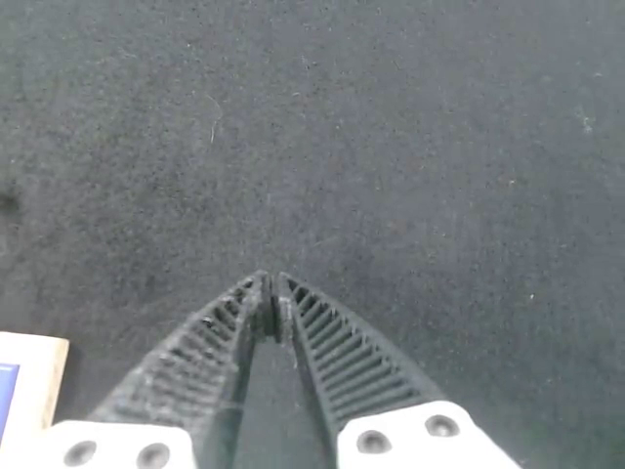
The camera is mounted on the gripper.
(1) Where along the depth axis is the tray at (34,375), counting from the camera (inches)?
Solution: 5.8in
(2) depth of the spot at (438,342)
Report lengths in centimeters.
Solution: 16.8cm
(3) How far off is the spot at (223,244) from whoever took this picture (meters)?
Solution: 0.171m
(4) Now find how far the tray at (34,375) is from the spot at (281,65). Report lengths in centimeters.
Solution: 15.2cm
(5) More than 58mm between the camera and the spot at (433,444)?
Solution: yes
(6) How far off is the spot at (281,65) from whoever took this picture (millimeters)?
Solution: 196mm
